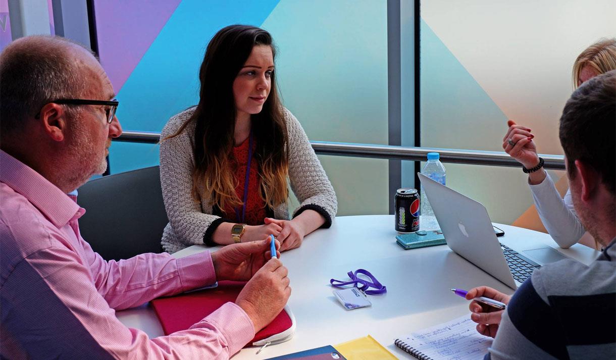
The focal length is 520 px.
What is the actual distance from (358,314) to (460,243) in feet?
1.46

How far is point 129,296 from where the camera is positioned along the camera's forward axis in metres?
1.32

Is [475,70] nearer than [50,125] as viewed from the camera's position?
No

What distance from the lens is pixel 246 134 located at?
217cm

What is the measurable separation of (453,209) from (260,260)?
21.9 inches

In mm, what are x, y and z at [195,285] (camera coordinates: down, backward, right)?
(281, -1391, -299)

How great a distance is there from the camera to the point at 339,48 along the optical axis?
4.18m

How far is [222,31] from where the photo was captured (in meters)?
2.10

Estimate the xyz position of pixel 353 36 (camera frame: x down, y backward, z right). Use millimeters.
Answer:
(-1127, -4102, 359)

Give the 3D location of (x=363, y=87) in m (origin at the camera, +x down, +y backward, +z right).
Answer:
(-0.74, -4.17, 0.44)

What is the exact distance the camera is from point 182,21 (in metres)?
4.42

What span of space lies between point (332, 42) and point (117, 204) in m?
2.63

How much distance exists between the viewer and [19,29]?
385 cm

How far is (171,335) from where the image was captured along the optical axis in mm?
1083

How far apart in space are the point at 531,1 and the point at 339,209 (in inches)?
85.9

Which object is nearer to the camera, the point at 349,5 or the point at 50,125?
the point at 50,125

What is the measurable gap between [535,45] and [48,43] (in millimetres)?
3229

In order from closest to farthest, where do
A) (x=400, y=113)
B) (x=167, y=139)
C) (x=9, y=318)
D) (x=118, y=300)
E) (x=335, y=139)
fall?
(x=9, y=318) < (x=118, y=300) < (x=167, y=139) < (x=400, y=113) < (x=335, y=139)

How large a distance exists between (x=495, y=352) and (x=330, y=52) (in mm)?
3605

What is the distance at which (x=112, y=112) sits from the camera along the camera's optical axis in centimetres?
119

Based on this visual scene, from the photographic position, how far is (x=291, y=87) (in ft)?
14.5

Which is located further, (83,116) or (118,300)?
(118,300)

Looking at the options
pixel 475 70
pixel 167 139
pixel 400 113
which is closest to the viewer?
pixel 167 139
